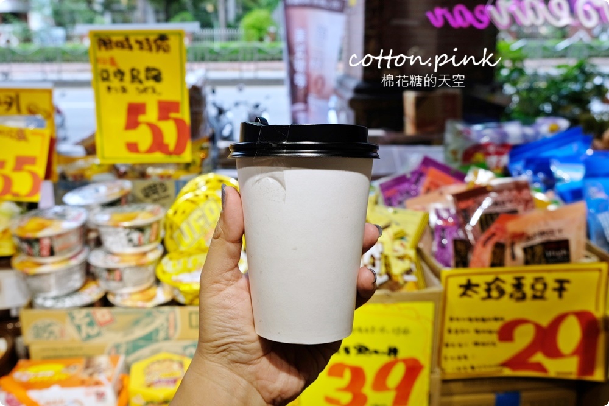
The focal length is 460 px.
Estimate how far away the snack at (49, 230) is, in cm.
95.7
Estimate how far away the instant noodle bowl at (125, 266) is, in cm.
93.3
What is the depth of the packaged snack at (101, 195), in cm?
100.8
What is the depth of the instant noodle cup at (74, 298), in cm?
97.8
